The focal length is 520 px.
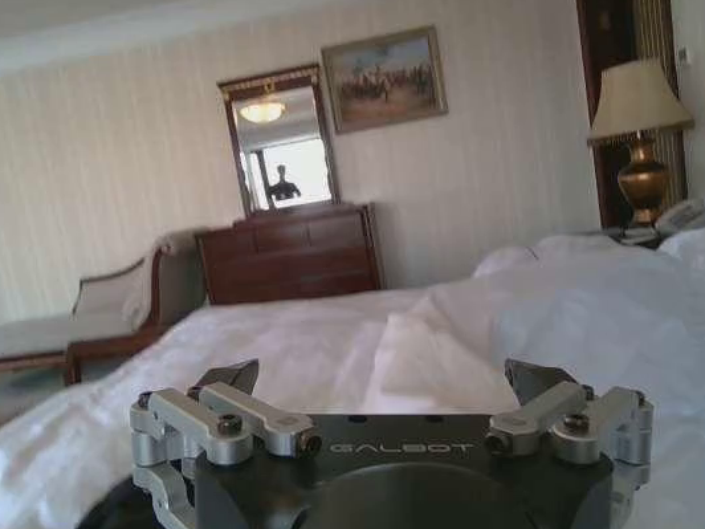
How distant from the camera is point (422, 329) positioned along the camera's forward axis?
469 mm

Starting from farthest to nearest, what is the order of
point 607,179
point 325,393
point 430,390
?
point 607,179 > point 325,393 > point 430,390

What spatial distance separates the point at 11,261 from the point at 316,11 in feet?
9.969

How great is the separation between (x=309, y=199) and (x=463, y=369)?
339.5cm

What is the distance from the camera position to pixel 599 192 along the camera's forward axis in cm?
344.0

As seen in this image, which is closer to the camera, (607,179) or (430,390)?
(430,390)

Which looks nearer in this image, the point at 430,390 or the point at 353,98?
the point at 430,390

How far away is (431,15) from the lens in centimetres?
346.4

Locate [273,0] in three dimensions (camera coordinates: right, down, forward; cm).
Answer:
(-55.0, -184.0, 356.0)

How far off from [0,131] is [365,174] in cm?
280.7

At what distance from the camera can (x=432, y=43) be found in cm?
348.5

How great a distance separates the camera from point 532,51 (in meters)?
3.429

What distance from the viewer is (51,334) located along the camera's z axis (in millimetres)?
3407

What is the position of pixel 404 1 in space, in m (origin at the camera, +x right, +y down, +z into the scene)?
(0.356, -1.787, 3.468)

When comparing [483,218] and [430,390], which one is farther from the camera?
[483,218]

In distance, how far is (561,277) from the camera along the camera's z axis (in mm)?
603

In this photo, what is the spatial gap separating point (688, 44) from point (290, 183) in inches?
97.31

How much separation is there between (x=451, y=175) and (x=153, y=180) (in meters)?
2.191

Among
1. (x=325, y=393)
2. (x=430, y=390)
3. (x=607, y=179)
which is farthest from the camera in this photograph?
(x=607, y=179)

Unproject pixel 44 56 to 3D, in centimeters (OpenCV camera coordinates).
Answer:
(-228.4, -154.4, 380.1)

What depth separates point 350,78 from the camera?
3.578 m

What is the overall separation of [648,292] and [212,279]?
3.047m

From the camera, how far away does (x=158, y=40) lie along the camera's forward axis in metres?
3.692
